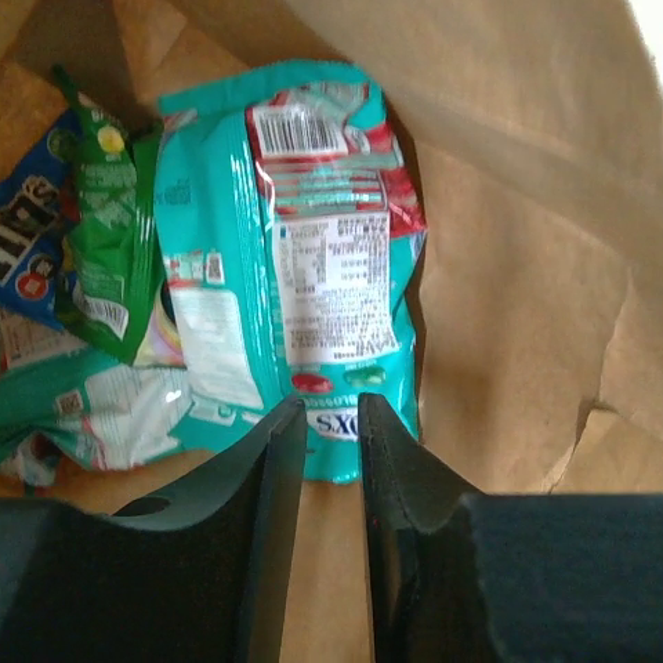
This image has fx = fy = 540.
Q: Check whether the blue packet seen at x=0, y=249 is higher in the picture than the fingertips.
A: yes
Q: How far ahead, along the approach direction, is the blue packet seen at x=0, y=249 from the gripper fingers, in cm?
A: 11.5
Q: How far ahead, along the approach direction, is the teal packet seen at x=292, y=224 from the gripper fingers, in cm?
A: 9.3
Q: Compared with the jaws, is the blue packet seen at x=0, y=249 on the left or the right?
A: left
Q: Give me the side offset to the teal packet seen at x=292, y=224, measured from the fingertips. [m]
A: 0.018 to the left
